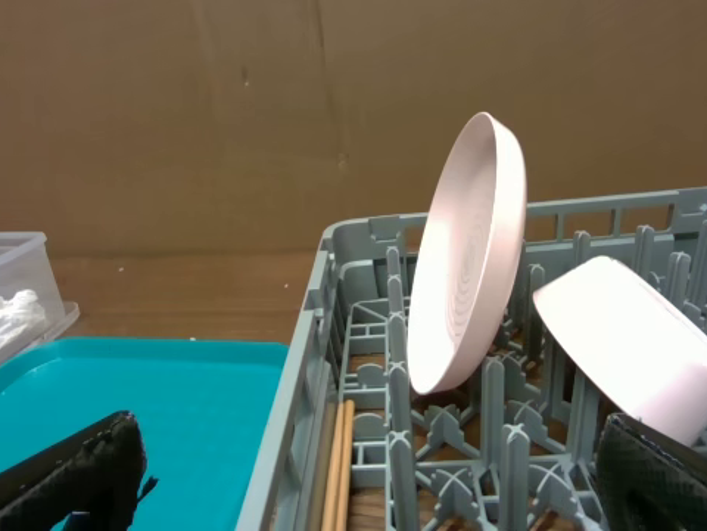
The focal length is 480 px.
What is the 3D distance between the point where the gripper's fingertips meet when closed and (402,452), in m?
0.13

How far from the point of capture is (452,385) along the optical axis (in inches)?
10.28

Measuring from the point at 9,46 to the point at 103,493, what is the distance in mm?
742

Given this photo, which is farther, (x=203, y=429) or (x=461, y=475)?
(x=203, y=429)

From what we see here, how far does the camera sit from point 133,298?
60.1 cm

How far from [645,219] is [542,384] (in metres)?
0.22

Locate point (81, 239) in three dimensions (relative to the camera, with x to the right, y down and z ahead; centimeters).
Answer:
(-41.3, -3.9, 73.6)

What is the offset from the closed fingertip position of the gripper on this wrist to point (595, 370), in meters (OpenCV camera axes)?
(0.124, 0.021, 0.150)

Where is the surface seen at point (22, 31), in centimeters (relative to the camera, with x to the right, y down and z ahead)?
(-41.6, -29.5, 60.8)

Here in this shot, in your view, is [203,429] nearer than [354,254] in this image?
Yes

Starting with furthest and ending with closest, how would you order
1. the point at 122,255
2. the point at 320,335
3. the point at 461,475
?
the point at 122,255 > the point at 320,335 > the point at 461,475

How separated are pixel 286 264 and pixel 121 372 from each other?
0.25m

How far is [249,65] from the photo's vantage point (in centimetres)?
57.2

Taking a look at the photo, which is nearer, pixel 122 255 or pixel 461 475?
pixel 461 475

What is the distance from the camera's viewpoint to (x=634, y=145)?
533 mm

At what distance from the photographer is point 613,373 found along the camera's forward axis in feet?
0.79

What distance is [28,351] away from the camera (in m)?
0.47

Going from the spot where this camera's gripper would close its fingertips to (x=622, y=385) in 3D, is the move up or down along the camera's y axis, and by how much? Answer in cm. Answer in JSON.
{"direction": "down", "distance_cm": 2.7}

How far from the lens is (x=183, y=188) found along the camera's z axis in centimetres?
66.2

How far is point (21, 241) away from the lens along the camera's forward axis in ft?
1.74

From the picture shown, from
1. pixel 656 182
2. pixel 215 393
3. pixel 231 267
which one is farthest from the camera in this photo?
pixel 231 267

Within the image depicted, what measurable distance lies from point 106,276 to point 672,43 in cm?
74.7

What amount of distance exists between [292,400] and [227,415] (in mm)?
166

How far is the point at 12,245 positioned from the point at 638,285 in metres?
0.60

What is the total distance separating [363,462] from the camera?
0.31 m

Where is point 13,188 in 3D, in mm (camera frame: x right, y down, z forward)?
(-502, -115, 717)

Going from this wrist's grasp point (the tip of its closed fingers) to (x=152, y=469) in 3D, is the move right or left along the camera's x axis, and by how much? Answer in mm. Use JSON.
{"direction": "left", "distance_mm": 144}
